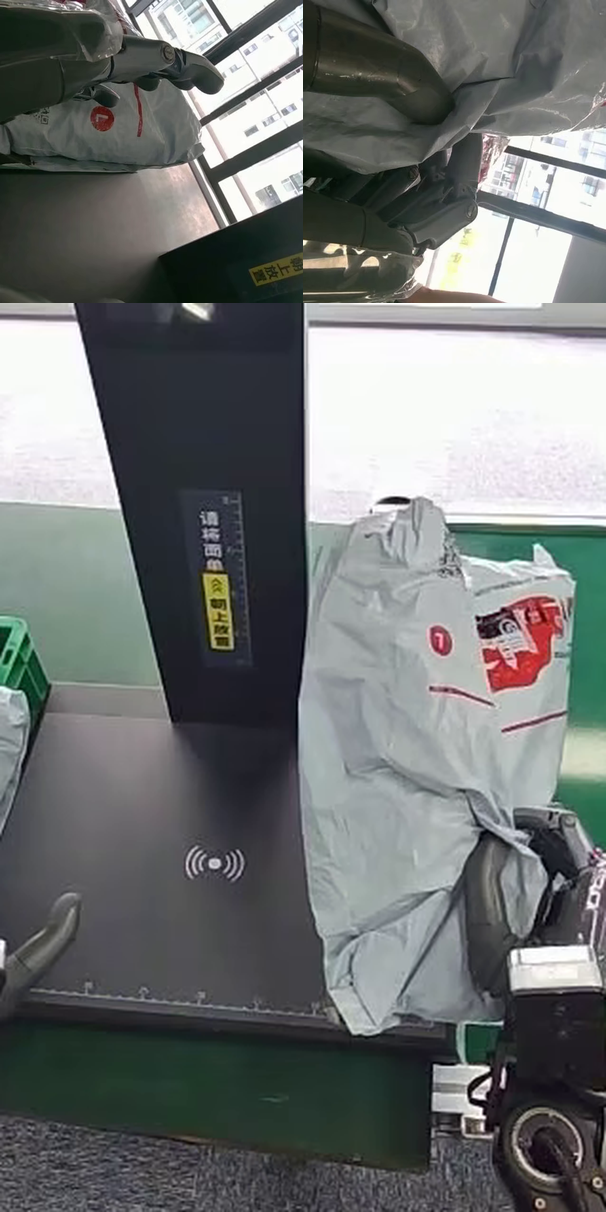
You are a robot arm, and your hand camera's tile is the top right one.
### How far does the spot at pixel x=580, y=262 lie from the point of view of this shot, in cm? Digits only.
242.2

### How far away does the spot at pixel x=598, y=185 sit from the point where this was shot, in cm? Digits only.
280.2

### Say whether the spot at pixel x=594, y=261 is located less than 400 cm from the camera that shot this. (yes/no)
Yes.

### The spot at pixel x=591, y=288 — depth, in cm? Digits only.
235.2

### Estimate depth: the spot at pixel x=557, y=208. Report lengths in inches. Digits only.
112.8

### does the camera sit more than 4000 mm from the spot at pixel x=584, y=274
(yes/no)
No.

